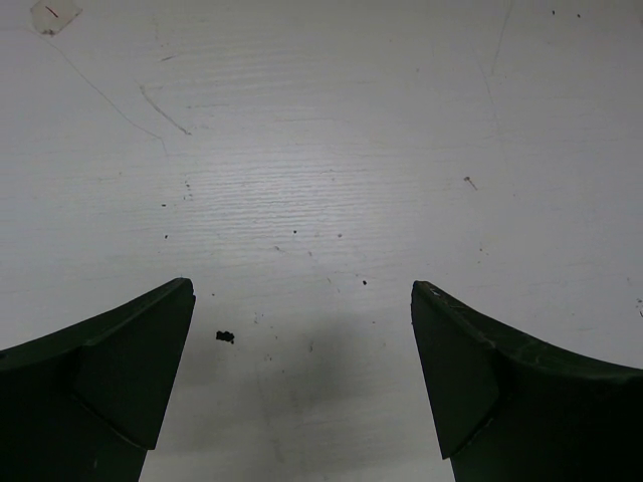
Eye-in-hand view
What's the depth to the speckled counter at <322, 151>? 0.238 meters
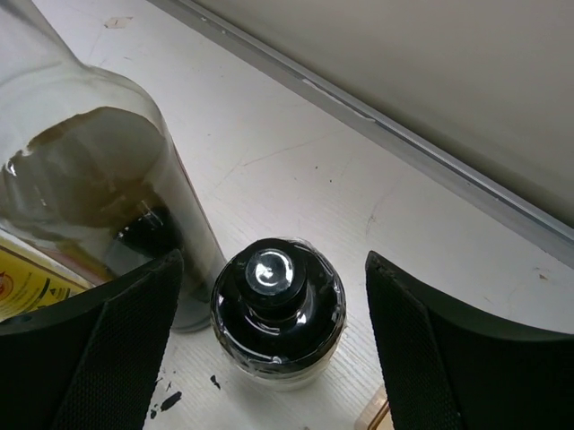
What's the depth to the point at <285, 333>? 0.135 meters
